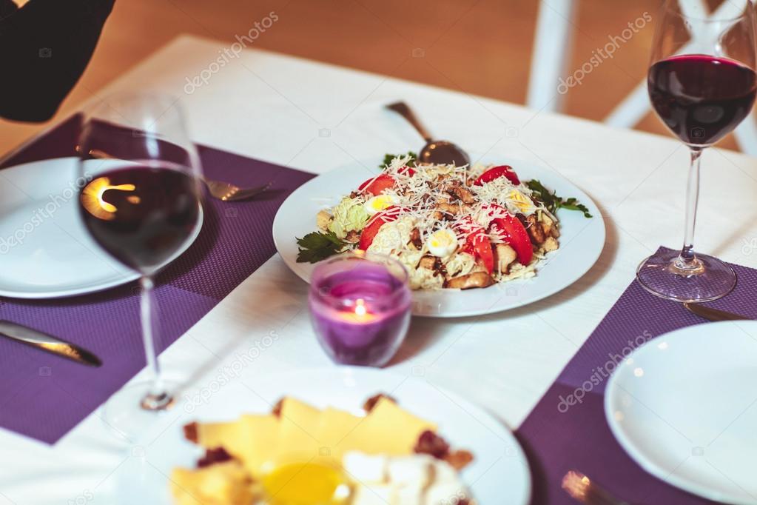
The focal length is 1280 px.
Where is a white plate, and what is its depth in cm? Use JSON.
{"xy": [455, 301], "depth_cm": 91.9}
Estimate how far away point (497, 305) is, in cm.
91.4
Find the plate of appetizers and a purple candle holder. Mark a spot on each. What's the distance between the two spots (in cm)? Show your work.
Plate of appetizers: pixel (448, 230), depth ≈ 94.8 cm
Purple candle holder: pixel (360, 308), depth ≈ 84.6 cm
Offset across the image ≈ 8.4 cm
Depth offset = 94.8 − 84.6 = 10.2 cm
Distance = √(offset across the image² + depth offset²) = √(8.4² + 10.2²) = 13.2 cm
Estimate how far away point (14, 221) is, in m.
1.043
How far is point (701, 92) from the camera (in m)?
0.922
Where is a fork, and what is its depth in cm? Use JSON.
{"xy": [212, 184], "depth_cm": 111.2}
